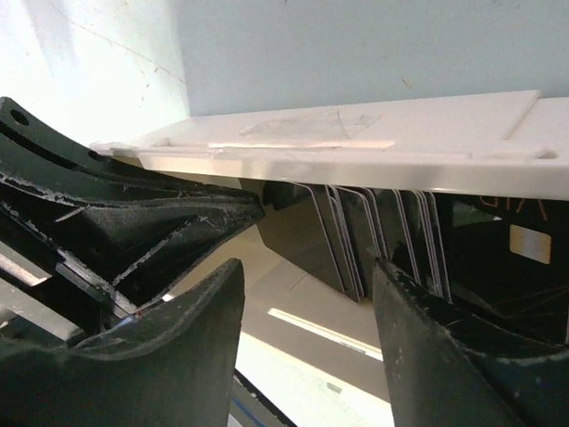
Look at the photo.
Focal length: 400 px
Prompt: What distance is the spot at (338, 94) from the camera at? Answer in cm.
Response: around 16.0 centimeters

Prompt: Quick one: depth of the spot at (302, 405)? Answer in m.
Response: around 0.357 meters

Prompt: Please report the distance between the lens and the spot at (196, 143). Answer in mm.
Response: around 178 millimeters

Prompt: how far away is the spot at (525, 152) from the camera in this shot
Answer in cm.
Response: around 7.3 centimeters

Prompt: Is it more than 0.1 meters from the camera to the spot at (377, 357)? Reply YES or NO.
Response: YES

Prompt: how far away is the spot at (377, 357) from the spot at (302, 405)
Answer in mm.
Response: around 240 millimeters

